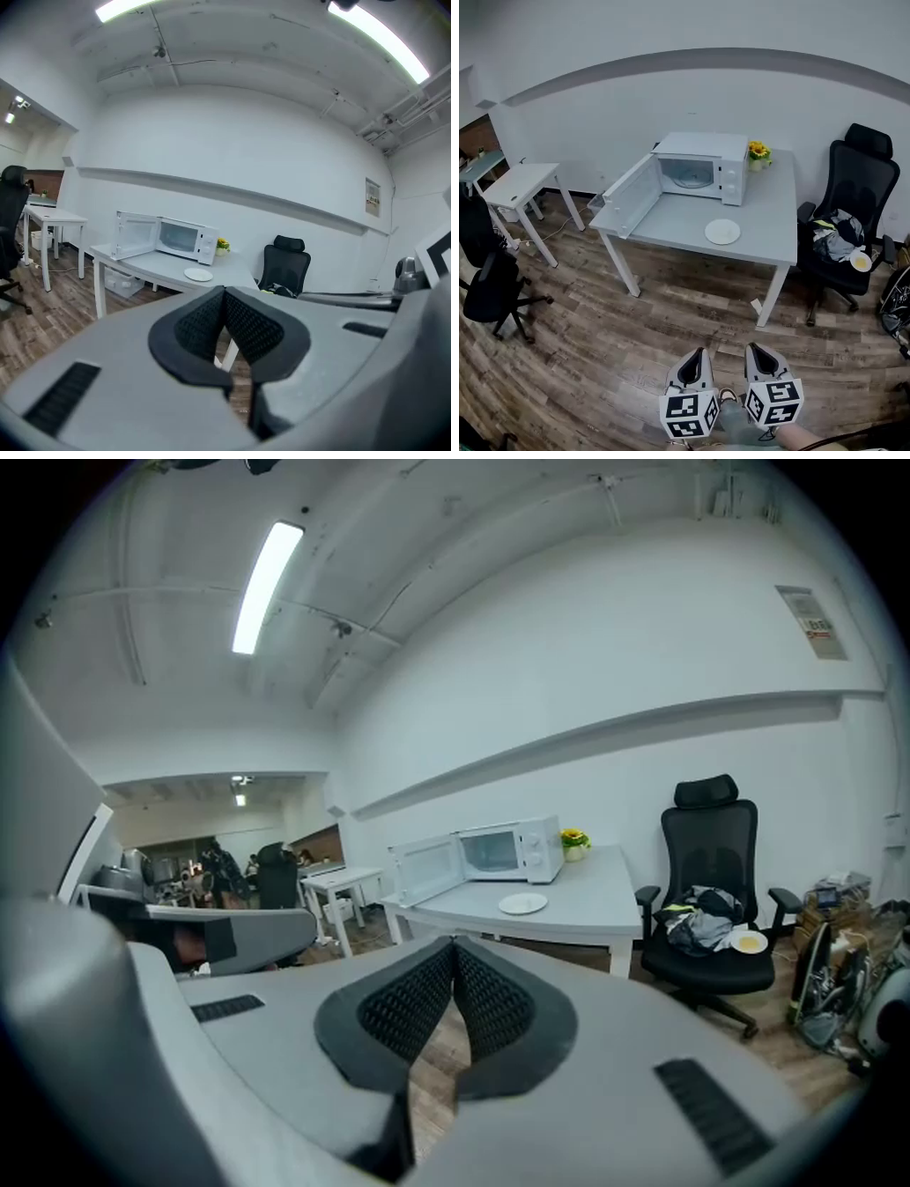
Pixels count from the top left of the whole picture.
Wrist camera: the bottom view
Question: 2 metres — is point (599, 773) closer than that to the camera? True or false?
Answer: True.

Question: Depth reading at point (270, 706)? No need to be exact.
Answer: Around 2.1 metres.

Question: What depth would a depth sensor at the camera report for point (405, 674)? No need to be exact.
Answer: Estimated at 1.9 metres.

Question: Depth check: which is nearer the camera, point (400, 884) or point (294, 676)?
Answer: Point (400, 884) is nearer the lens.

